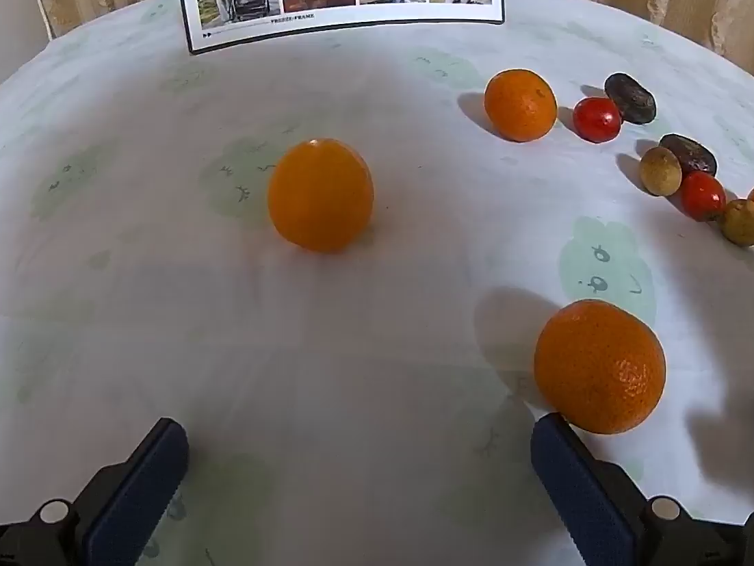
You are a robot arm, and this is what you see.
With fake shallow focus locked on the nearest part of the scene, which of the bumpy orange at [600, 365] or the smooth orange at [320, 193] would look softer? the smooth orange
If you trim the photo inward from its right edge, which gets cut off first, the bumpy orange at [600, 365] or the smooth orange at [320, 193]? the bumpy orange
Suppose two copies of the pale cloth at [89, 328] slid sideways at the same speed in opposite directions. Which way, left or right, is the one that exits the photo first going? left
If a caption for this image read 'the smooth orange at [320, 193] is on the left, the bumpy orange at [600, 365] is on the right', would the caption contain an error? no
